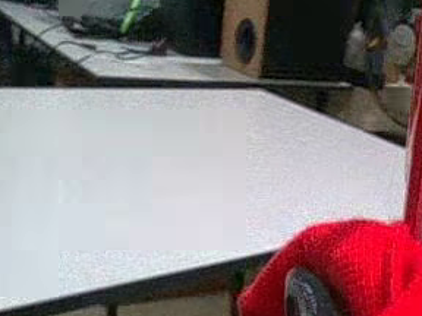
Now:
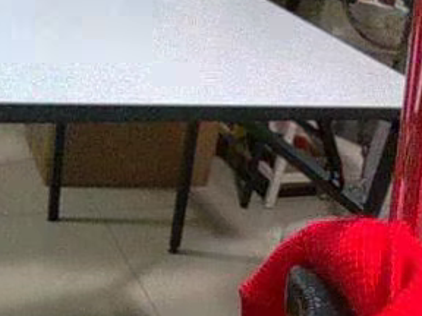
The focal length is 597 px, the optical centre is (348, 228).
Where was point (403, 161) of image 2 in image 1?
moved
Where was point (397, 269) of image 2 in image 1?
on the gripper
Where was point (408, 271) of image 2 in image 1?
on the gripper
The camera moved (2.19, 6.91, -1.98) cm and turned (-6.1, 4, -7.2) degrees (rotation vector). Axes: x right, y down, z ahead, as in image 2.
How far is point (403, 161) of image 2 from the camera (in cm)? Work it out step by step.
Match in image 1: it moved, so can't triangulate
Estimated depth ≈ 10.4 cm
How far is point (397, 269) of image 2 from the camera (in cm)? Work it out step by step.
Match in image 1: it moves with the camera, so can't triangulate
Estimated depth ≈ 8.3 cm
